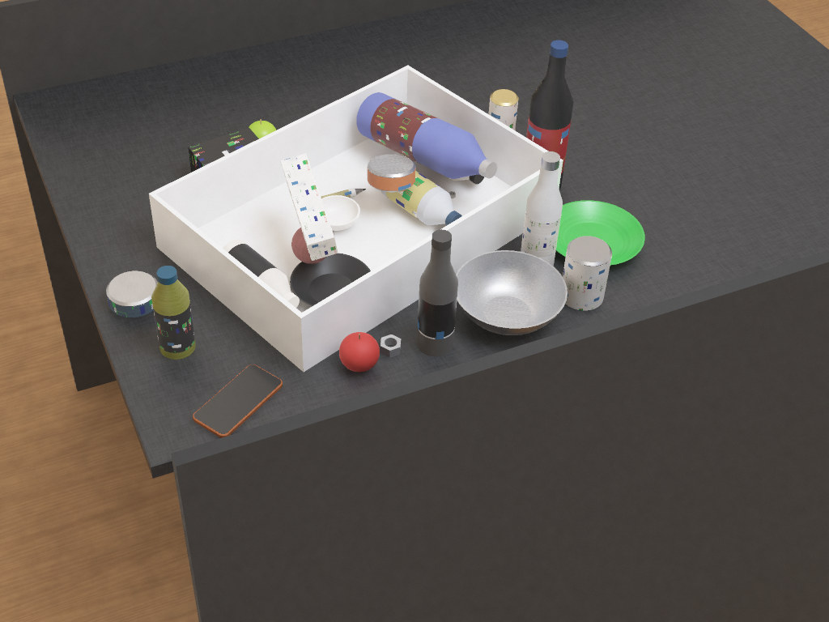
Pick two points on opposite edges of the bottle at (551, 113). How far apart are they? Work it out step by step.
Physical size ≈ 7.3 cm
Edges: (530, 110), (570, 116)
Size in pixels = √((570 - 530)² + (116 - 110)²) = 40 px
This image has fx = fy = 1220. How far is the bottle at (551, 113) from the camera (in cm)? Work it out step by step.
Distance = focal length × physical size / size in pixels = 1220 × 7.3 / 40 = 222.7 cm
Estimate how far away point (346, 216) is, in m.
2.206
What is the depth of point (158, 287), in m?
1.867
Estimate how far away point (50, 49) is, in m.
2.425
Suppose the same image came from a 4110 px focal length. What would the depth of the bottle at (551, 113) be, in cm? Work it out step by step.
Distance = focal length × physical size / size in pixels = 4110 × 7.3 / 40 = 750.1 cm
